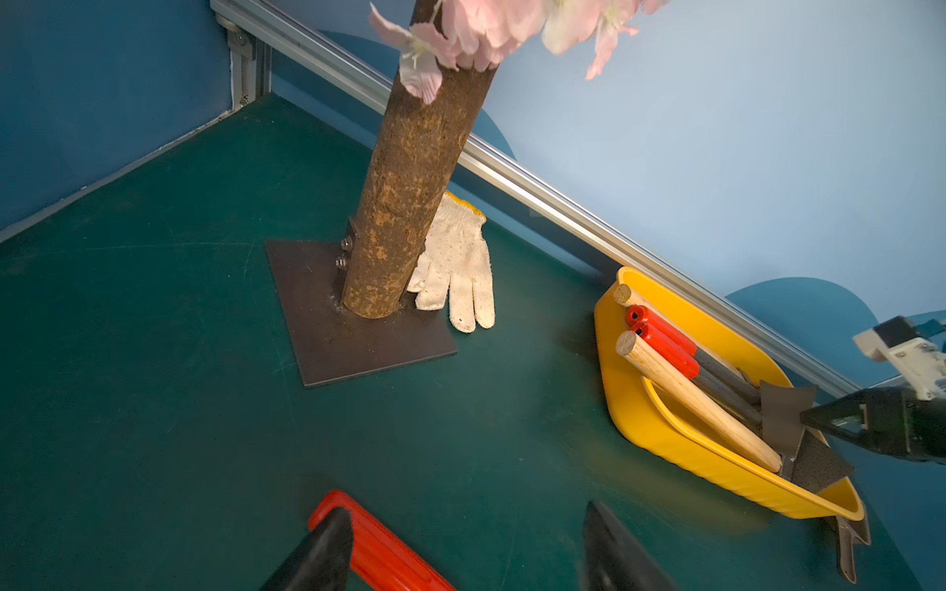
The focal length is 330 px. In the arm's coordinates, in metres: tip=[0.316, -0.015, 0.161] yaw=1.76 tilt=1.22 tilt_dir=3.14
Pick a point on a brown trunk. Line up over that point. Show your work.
Brown trunk: at (425, 132)
Going straight down, the gripper lands at: (352, 569)
Offset right in the picture ≈ -0.033 m, ignoring height (the point only appears right of the landing spot because of the viewpoint)
Offset up in the picture ≈ 0.174 m
Picture right, in the arm's axes = (cos(yaw), sin(yaw)) = (cos(1.76), sin(1.76)) = (-0.188, 0.982)
Picture up, in the arm's axes = (-sin(yaw), cos(yaw)) = (-0.982, -0.188)
Move = offset right × picture right + offset up × picture up = -0.033 × (-0.188, 0.982) + 0.174 × (-0.982, -0.188) = (-0.165, -0.065) m
Target = tip + move = (0.316, -0.015) + (-0.165, -0.065) = (0.151, -0.080) m
Distance to move = √((-0.165)² + (-0.065)²) = 0.177 m
Lined up before moving (within 0.02 m)? 0.177 ≥ 0.02, so no
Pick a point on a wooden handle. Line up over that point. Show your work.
Wooden handle: at (635, 349)
Going straight down, the gripper lands at: (352, 569)
Offset right in the picture ≈ 0.188 m
Offset up in the picture ≈ 0.143 m
Picture right, in the arm's axes = (cos(yaw), sin(yaw)) = (cos(1.76), sin(1.76)) = (-0.188, 0.982)
Picture up, in the arm's axes = (-sin(yaw), cos(yaw)) = (-0.982, -0.188)
Move = offset right × picture right + offset up × picture up = 0.188 × (-0.188, 0.982) + 0.143 × (-0.982, -0.188) = (-0.176, 0.158) m
Target = tip + move = (0.316, -0.015) + (-0.176, 0.158) = (0.140, 0.143) m
Distance to move = √((-0.176)² + 0.158²) = 0.237 m
Lined up before moving (within 0.02 m)? 0.237 ≥ 0.02, so no
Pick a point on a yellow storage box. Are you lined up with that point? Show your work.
Yellow storage box: at (648, 415)
Going straight down, the gripper lands at: (352, 569)
Offset right in the picture ≈ 0.242 m
Offset up in the picture ≈ 0.117 m
Picture right, in the arm's axes = (cos(yaw), sin(yaw)) = (cos(1.76), sin(1.76)) = (-0.188, 0.982)
Picture up, in the arm's axes = (-sin(yaw), cos(yaw)) = (-0.982, -0.188)
Move = offset right × picture right + offset up × picture up = 0.242 × (-0.188, 0.982) + 0.117 × (-0.982, -0.188) = (-0.160, 0.216) m
Target = tip + move = (0.316, -0.015) + (-0.160, 0.216) = (0.156, 0.201) m
Distance to move = √((-0.160)² + 0.216²) = 0.269 m
Lined up (within 0.02 m)? 0.269 ≥ 0.02, so no
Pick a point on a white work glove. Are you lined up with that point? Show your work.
White work glove: at (455, 259)
Going straight down, the gripper lands at: (352, 569)
Offset right in the picture ≈ 0.057 m
Offset up in the picture ≈ 0.282 m
Picture right, in the arm's axes = (cos(yaw), sin(yaw)) = (cos(1.76), sin(1.76)) = (-0.188, 0.982)
Picture up, in the arm's axes = (-sin(yaw), cos(yaw)) = (-0.982, -0.188)
Move = offset right × picture right + offset up × picture up = 0.057 × (-0.188, 0.982) + 0.282 × (-0.982, -0.188) = (-0.288, 0.003) m
Target = tip + move = (0.316, -0.015) + (-0.288, 0.003) = (0.028, -0.012) m
Distance to move = √((-0.288)² + 0.003²) = 0.288 m
Lined up (within 0.02 m)? 0.288 ≥ 0.02, so no
